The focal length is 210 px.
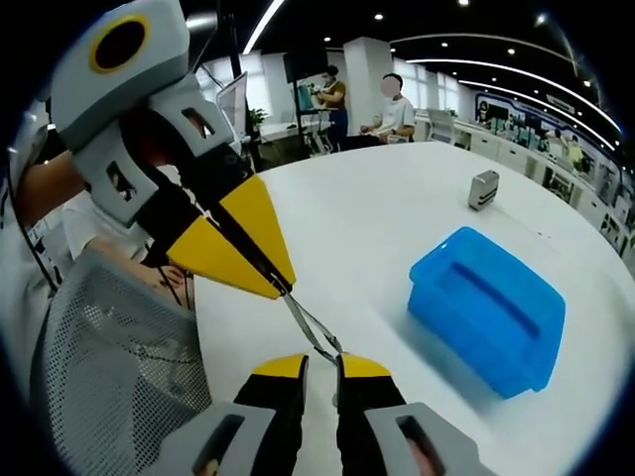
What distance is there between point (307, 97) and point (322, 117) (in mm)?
431

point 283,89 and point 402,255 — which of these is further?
point 283,89

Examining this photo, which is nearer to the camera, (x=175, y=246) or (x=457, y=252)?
(x=175, y=246)

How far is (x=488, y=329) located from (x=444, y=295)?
93mm

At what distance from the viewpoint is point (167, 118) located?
0.204 ft

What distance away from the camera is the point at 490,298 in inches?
7.12

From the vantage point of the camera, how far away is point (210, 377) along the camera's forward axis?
15.8cm

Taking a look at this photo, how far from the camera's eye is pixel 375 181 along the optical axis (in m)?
0.46

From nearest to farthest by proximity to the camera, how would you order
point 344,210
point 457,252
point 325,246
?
point 457,252 < point 325,246 < point 344,210

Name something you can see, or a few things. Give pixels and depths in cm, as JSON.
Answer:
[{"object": "container", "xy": [491, 308], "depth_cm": 17.2}]

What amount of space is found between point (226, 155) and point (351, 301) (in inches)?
7.27

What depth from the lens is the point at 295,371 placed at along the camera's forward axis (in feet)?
0.26

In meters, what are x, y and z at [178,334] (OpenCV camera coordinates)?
(-0.160, 0.093, 0.183)

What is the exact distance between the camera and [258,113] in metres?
2.40

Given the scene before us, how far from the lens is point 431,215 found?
0.33 metres

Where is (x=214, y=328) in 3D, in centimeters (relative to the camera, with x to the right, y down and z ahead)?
(-11.9, 8.7, 20.3)

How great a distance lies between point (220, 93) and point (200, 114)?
0.89 meters

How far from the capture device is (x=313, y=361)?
0.561 ft
